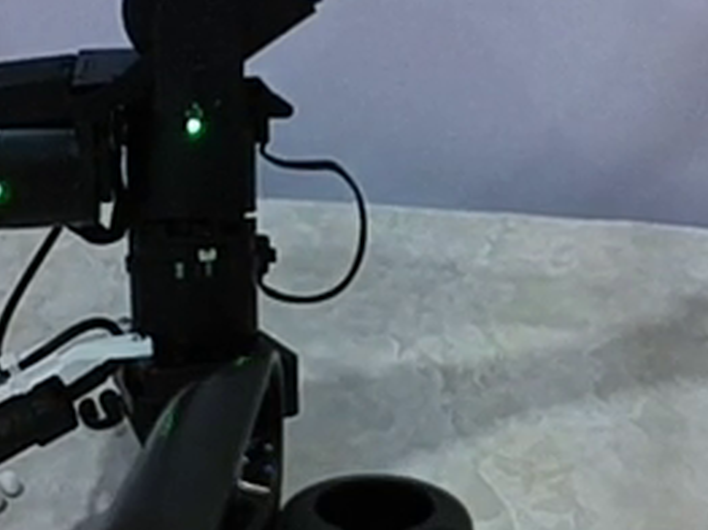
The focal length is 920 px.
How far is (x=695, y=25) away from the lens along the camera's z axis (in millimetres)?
684

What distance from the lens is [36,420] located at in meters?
0.363

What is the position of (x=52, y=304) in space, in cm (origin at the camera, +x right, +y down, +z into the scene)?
(-21.8, 2.7, 64.2)

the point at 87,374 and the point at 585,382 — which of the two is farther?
the point at 585,382

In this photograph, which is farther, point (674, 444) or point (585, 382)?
point (585, 382)

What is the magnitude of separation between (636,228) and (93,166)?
48.0cm

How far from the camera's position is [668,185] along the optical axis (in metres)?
0.755

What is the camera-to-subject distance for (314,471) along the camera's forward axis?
1.580 feet

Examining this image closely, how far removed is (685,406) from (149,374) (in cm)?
31.9

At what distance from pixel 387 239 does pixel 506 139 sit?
0.150 metres

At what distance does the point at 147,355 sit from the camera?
0.376 meters

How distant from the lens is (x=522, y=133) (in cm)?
76.4

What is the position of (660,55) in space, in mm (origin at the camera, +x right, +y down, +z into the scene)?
(247, -171, 704)

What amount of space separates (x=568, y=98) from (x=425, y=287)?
22.4 cm

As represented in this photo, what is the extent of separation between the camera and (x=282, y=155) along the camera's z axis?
82.7cm

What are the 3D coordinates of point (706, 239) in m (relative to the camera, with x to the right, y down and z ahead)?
(0.278, -0.023, 0.692)

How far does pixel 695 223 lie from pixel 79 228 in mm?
568

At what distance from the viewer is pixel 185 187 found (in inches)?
14.43

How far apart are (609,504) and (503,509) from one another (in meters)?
0.055

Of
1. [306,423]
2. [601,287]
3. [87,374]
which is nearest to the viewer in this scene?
[87,374]

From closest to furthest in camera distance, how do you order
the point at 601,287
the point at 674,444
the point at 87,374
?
the point at 87,374, the point at 674,444, the point at 601,287

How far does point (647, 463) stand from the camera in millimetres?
474
